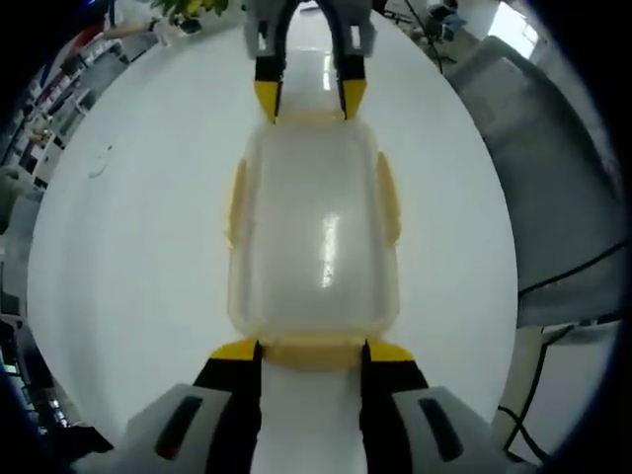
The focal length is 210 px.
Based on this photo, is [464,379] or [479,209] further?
[479,209]

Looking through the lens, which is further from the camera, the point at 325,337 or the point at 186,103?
the point at 186,103

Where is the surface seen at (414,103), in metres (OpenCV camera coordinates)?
(0.132, -0.183, 0.198)

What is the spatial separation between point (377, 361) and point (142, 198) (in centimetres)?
25.5

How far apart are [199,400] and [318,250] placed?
0.374 feet

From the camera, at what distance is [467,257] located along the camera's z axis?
148 millimetres

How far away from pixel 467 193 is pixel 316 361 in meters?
0.21

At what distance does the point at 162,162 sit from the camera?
0.590 feet

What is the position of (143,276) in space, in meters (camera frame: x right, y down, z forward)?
(-0.159, 0.030, 0.148)

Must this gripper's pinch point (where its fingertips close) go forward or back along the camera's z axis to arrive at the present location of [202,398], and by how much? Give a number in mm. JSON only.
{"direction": "back", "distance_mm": 76}

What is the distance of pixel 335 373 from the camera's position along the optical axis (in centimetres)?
12.9

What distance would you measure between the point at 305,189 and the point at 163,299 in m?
0.15

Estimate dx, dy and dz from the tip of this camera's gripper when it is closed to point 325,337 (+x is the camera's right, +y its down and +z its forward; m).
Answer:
(0.011, 0.007, -0.003)

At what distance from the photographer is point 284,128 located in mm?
180

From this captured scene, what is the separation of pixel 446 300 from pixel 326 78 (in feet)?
0.95

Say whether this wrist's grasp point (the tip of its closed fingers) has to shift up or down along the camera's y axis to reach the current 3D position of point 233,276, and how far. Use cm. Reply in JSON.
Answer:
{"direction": "up", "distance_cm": 2.7}

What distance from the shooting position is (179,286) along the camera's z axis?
0.15 meters

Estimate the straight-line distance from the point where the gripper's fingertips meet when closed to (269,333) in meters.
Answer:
0.03

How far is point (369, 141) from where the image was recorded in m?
0.17

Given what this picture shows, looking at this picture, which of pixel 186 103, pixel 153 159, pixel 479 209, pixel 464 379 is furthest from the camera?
pixel 186 103

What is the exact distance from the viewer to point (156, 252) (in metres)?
0.15

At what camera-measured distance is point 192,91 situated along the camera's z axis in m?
0.22

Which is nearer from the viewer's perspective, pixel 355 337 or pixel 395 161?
pixel 355 337

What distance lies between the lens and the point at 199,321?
0.457 ft

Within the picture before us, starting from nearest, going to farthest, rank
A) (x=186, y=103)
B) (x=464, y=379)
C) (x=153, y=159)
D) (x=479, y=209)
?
(x=464, y=379) → (x=479, y=209) → (x=153, y=159) → (x=186, y=103)

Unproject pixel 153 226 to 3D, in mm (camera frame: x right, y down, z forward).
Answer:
(-155, -18, 160)

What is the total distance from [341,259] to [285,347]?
0.220ft
